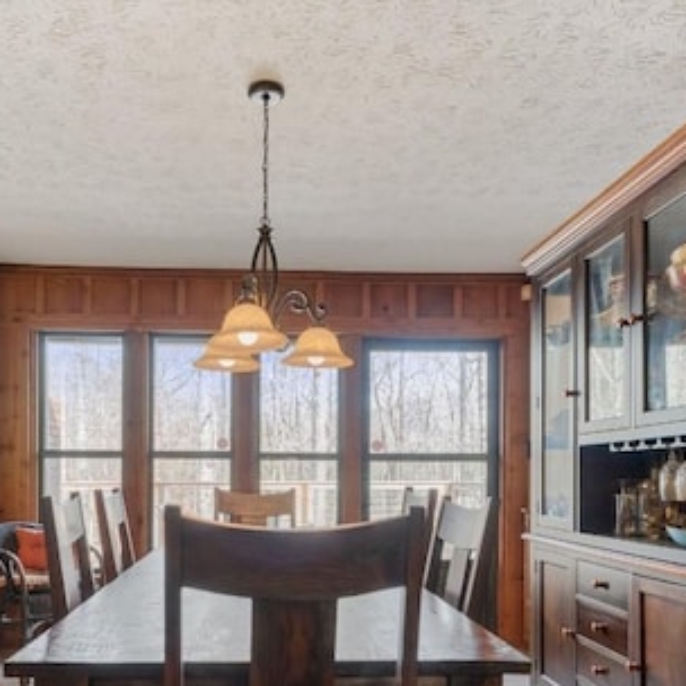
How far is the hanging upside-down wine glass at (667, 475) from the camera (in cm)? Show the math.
Edges: (671, 449), (667, 502)
Real size ≈ 19.2 cm
Size in the image = √((671 − 667)² + (502 − 449)²) = 53 px
Focal length ≈ 700 px
Distance from the camera = focal length × real size ÷ size in the image = 700 × 19.2 ÷ 53 = 253.6 cm
